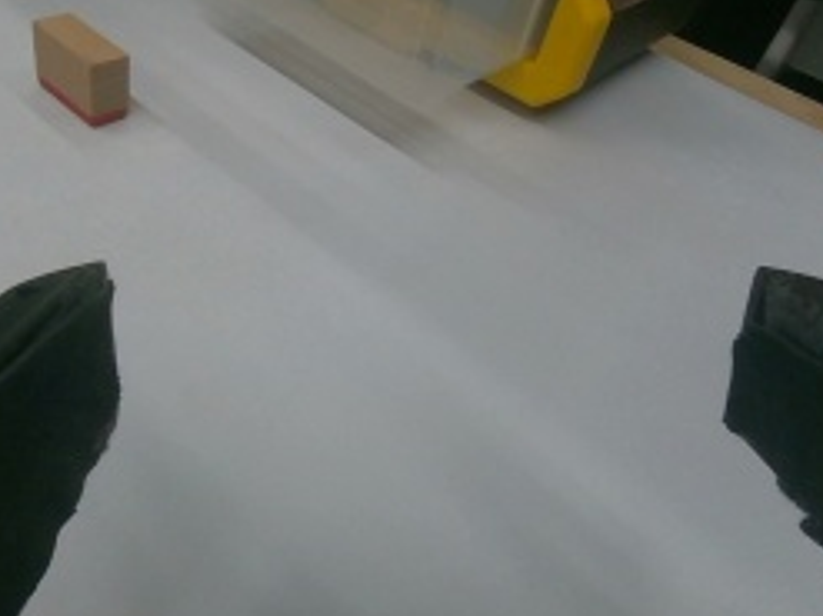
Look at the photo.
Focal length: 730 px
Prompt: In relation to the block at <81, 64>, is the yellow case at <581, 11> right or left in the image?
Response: Right.

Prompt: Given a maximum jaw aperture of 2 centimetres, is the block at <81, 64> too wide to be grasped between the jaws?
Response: Yes.

